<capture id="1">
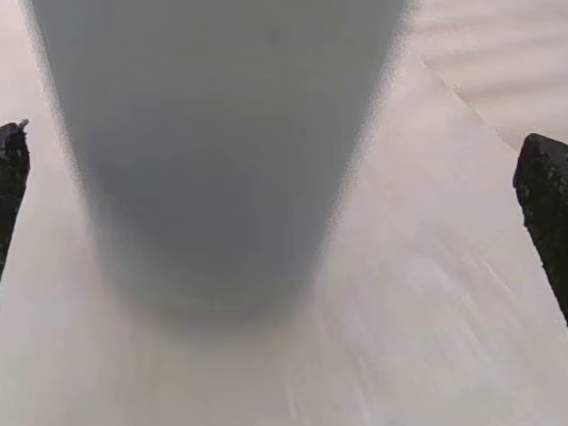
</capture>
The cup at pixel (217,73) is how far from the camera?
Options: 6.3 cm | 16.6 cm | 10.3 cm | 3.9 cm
10.3 cm
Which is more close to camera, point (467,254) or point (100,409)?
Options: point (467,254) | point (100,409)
point (100,409)
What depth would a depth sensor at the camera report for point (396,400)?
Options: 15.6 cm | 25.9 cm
15.6 cm
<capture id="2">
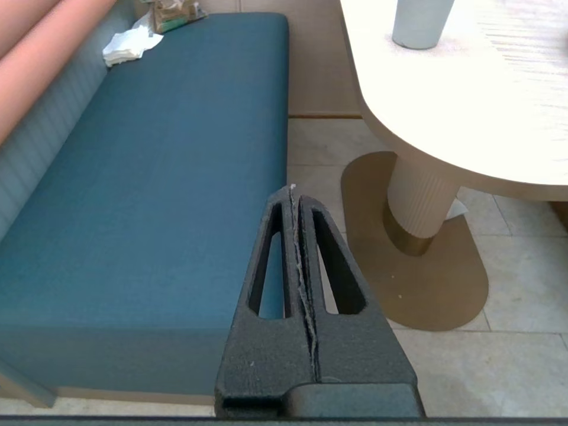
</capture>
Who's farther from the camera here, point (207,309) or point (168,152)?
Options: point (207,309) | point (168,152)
point (168,152)
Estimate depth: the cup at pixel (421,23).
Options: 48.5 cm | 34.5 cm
48.5 cm
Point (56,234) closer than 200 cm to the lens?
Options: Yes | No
Yes
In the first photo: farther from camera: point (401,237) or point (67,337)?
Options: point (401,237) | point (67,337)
point (401,237)
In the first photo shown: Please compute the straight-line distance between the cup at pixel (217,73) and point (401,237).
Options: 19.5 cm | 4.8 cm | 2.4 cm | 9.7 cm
9.7 cm
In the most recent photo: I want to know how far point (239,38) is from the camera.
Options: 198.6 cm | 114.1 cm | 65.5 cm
114.1 cm
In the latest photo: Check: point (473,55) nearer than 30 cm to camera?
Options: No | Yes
No
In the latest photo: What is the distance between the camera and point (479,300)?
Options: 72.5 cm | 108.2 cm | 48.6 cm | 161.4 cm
108.2 cm
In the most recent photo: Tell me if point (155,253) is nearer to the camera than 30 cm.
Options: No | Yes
No
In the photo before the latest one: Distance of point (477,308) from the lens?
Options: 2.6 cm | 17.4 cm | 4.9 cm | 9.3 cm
17.4 cm
